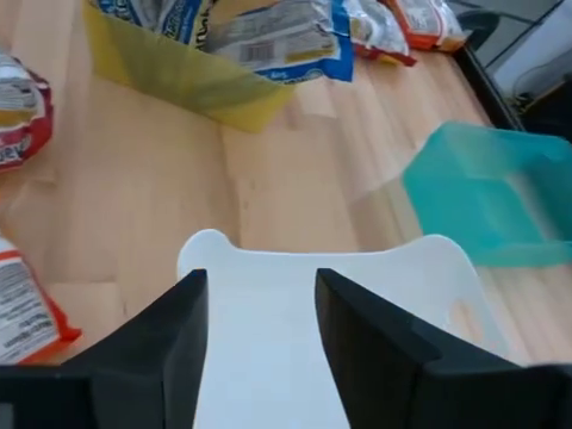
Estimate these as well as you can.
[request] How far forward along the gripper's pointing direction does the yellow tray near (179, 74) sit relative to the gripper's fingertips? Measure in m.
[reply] 0.249 meters
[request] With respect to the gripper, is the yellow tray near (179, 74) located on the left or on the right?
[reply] left
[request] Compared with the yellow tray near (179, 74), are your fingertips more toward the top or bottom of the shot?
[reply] bottom
